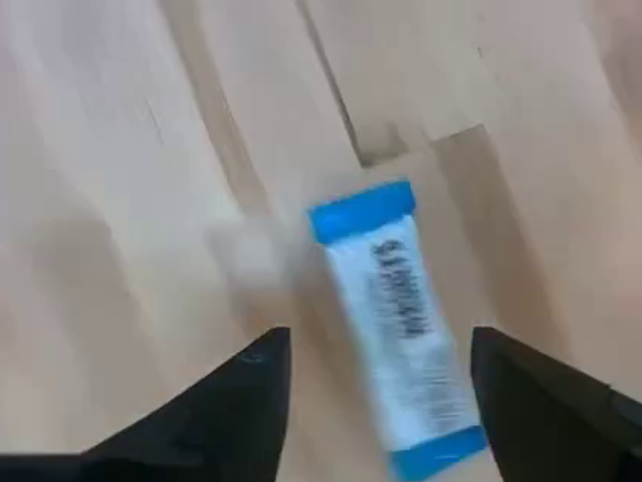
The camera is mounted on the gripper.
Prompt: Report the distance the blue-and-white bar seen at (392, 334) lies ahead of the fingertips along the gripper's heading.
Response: around 0.041 meters

